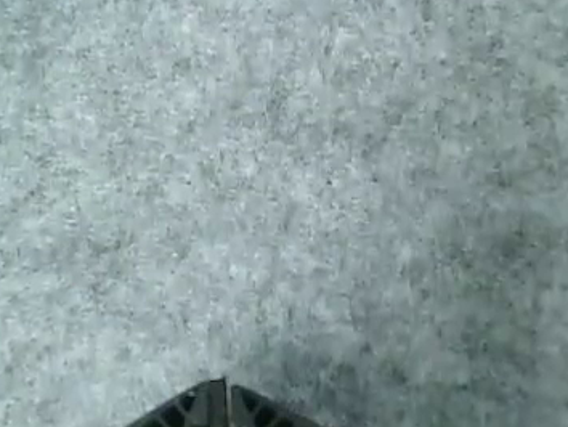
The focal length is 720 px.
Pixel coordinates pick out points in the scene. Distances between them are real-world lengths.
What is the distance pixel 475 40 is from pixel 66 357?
124mm

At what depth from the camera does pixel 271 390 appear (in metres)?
0.155

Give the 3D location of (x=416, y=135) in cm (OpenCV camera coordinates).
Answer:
(3.2, -1.9, 17.7)

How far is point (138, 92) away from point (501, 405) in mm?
112

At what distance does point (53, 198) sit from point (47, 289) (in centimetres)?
2.2

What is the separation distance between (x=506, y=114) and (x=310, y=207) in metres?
0.053

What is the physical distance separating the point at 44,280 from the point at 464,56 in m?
0.115

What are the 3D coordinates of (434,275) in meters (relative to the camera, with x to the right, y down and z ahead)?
(0.034, 0.014, 0.164)

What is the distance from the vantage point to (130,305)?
0.161m

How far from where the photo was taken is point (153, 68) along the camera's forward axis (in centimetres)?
18.3

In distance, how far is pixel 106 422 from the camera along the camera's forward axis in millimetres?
152

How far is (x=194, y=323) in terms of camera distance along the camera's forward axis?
0.525ft

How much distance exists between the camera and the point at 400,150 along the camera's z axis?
0.175 metres

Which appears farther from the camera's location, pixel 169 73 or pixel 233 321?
pixel 169 73

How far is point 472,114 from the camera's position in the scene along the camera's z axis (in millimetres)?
179

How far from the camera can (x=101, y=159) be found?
17.4 centimetres

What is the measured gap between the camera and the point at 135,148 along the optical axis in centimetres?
17.5

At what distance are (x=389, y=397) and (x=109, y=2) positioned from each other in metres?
0.120

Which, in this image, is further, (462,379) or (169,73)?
(169,73)

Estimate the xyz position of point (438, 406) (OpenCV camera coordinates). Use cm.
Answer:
(3.3, 4.2, 15.4)
